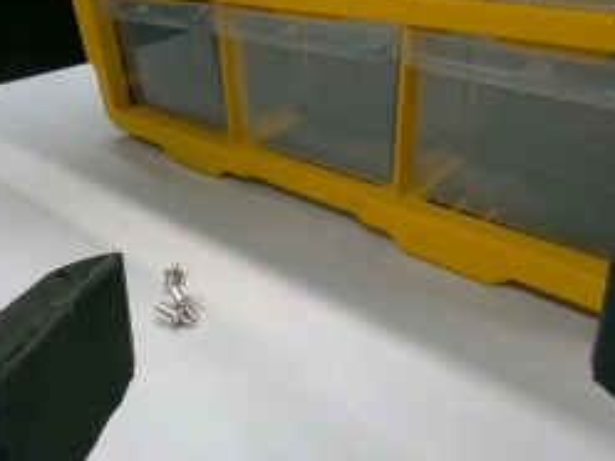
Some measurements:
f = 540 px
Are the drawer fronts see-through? Yes, they are.
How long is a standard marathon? A standard marathon is about 42.2 kilometres long.
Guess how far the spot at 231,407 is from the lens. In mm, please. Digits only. 193
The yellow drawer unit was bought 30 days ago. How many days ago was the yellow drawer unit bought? 30 days ago
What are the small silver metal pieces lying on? The white surface
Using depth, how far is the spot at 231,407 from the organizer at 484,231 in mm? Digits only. 132
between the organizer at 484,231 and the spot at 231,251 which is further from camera spot at 231,251
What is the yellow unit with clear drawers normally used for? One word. Storage
